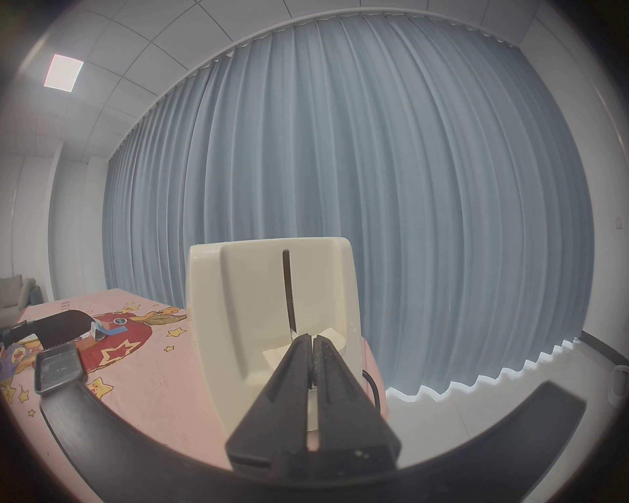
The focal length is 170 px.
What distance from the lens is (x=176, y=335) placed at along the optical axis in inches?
9.88

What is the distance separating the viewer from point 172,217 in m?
1.042

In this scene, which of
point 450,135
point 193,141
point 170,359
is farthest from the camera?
point 193,141

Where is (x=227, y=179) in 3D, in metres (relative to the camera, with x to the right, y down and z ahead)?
(-0.516, -0.432, 0.910)

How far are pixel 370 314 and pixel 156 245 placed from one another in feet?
5.692

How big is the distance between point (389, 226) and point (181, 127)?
1796 millimetres

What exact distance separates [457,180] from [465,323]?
0.669 meters

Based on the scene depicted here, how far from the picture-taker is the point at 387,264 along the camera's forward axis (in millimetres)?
708

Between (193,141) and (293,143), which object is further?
(193,141)

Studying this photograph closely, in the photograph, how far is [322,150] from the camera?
0.785m

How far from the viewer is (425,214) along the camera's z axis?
65.3cm

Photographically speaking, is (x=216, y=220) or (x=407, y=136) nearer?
(x=407, y=136)

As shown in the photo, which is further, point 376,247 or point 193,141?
point 193,141

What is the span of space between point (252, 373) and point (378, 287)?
2.438 ft

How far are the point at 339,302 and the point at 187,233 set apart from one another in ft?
4.025

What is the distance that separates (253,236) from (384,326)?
2.621ft

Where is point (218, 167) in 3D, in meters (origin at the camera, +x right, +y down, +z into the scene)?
(-0.615, -0.540, 0.942)

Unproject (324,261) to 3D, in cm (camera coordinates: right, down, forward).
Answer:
(0.7, 0.7, 11.8)

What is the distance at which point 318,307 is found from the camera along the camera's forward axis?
11.1 cm

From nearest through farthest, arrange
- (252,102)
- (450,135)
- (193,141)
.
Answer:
(450,135), (252,102), (193,141)

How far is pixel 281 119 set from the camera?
82.3 centimetres

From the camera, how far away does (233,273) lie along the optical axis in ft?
0.297

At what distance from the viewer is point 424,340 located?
27.34 inches
